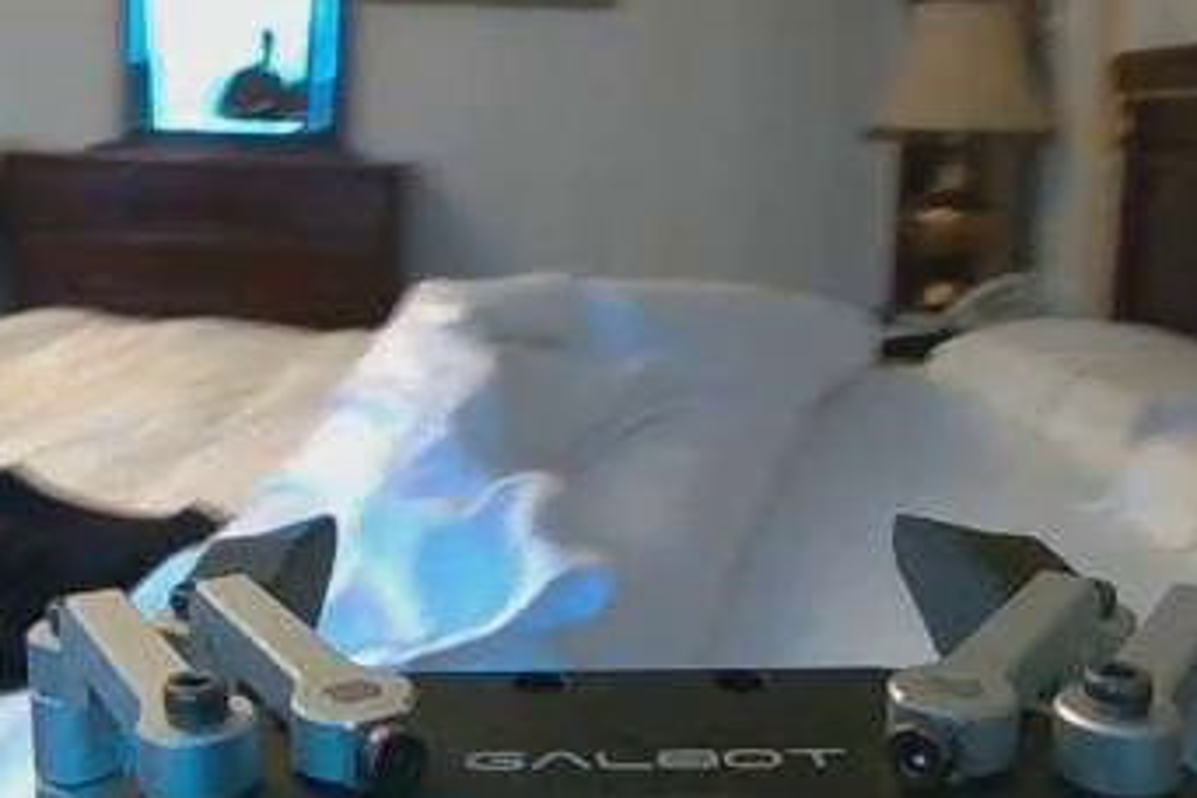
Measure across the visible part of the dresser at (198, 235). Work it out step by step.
Actual size ≈ 111.6 cm
Edge pixels: (10, 228), (401, 244)
Apparent size = √((401 - 10)² + (244 - 228)²) = 391 px
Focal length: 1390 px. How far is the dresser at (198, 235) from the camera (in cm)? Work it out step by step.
Depth = focal length · actual size / apparent size = 1390 · 111.6 / 391 = 396.7 cm
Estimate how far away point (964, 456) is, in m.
1.880
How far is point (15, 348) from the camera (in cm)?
217.5
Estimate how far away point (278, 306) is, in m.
3.950
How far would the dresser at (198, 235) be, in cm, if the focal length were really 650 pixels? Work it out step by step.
Depth = focal length · actual size / apparent size = 650 · 111.6 / 391 = 185.5 cm
